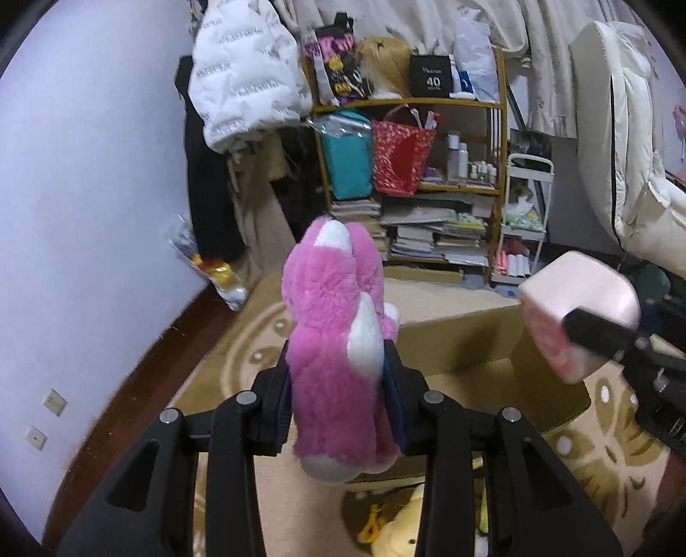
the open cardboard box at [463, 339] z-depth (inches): 10.6
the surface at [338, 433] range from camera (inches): 3.1
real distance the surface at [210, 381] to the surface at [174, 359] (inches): 33.5
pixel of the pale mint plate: Pale mint plate not visible.
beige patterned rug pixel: [257, 343]
